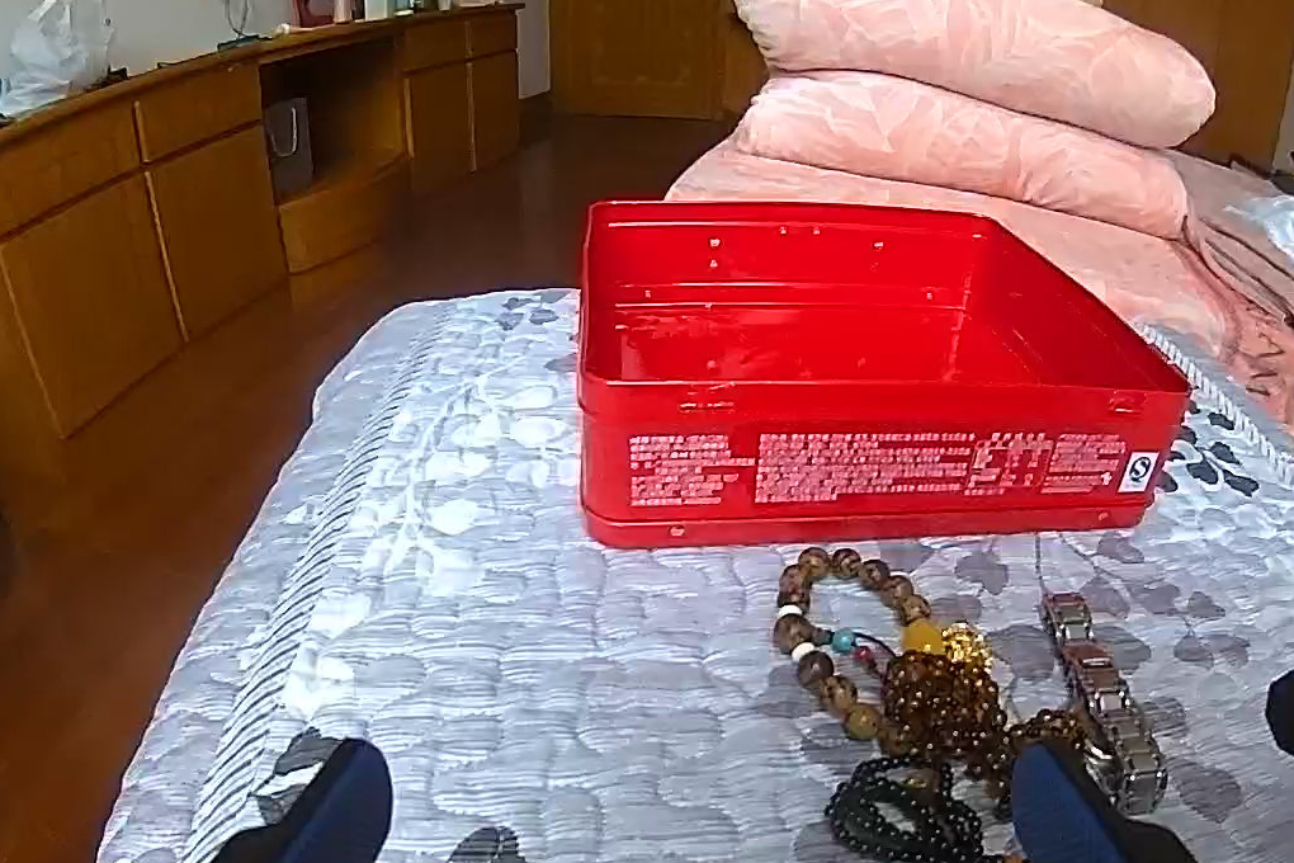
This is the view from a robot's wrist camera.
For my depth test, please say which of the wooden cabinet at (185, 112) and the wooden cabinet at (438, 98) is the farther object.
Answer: wooden cabinet at (438, 98)
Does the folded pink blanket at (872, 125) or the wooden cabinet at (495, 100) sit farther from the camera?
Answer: wooden cabinet
